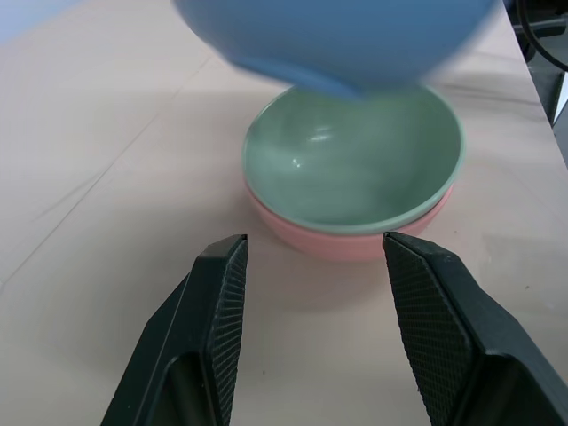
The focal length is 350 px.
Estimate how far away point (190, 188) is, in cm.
29.5
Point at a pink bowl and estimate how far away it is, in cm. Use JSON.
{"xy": [324, 246], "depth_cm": 18.7}
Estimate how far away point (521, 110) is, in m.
0.330
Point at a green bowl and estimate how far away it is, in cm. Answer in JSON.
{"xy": [340, 166], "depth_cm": 26.2}
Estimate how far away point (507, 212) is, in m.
0.248
